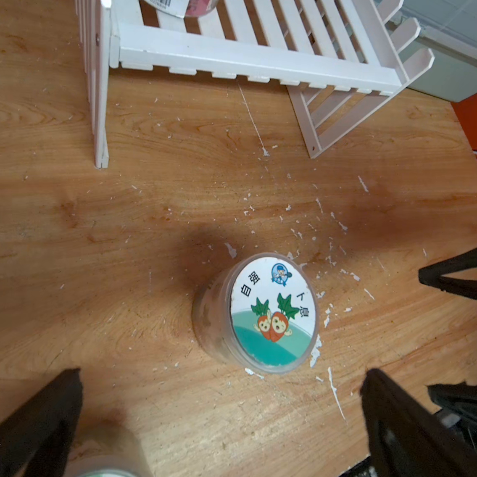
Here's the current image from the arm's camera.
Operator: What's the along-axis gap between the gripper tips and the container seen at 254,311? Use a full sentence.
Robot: The approach-axis offset between the TCP and the container seen at 254,311 is 3.8 inches.
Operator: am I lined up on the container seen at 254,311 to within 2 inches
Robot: No
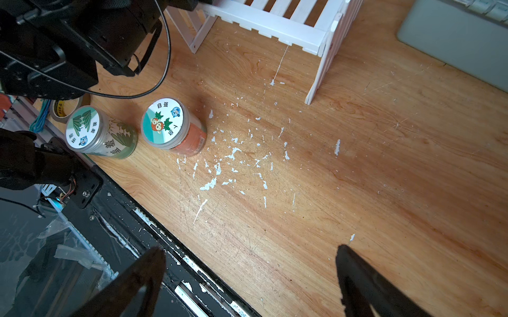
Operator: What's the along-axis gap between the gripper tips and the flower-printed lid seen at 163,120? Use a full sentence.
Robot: The approach-axis offset between the TCP and the flower-printed lid seen at 163,120 is 8.8 inches.
